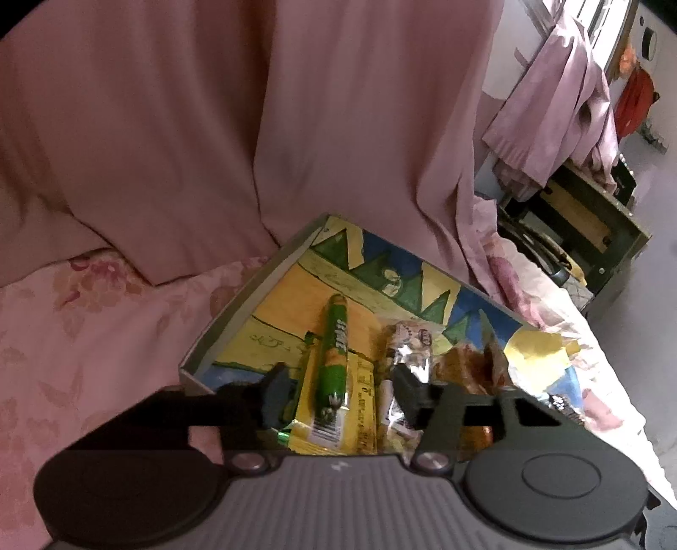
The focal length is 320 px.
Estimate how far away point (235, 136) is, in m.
0.29
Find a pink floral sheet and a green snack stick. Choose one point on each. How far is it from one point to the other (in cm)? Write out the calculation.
Pink floral sheet: at (90, 339), depth ≈ 15.1 cm
Green snack stick: at (332, 371), depth ≈ 17.6 cm
Gap in the image plane ≈ 15.5 cm
Depth gap = 17.6 - 15.1 = 2.5 cm
Distance = sqrt(gap in the image plane^2 + depth gap^2) = sqrt(15.5^2 + 2.5^2) = 15.7 cm
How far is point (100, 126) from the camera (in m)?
0.17
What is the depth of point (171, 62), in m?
0.19
